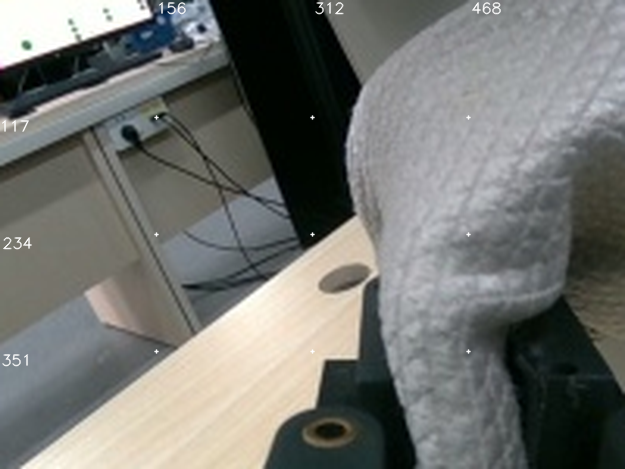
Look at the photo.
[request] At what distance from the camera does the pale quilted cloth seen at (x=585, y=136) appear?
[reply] 0.07m
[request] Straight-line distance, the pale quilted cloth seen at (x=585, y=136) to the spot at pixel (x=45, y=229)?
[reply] 1.74m
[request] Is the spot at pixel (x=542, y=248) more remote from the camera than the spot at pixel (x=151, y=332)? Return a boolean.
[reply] false
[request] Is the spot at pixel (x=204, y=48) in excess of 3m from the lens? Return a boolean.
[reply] false
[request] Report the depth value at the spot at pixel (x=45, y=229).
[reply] 1.68m
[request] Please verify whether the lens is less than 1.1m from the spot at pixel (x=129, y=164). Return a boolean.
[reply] false
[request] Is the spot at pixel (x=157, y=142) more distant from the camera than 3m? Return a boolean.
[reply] false
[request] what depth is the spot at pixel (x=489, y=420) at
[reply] 0.07m
